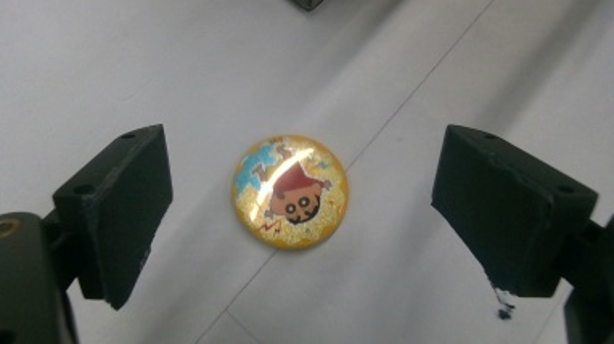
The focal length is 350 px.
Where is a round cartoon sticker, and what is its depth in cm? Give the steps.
Pixel: (290, 188)
Endpoints: (232, 192), (347, 192)
Size in the image = 347 - 232 = 115 px
Actual size ≈ 4.3 cm
Depth = focal length · actual size / size in the image = 350 · 4.3 / 115 = 13.1 cm
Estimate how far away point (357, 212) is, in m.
0.14
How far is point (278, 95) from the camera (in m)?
0.14
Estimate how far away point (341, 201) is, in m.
0.13
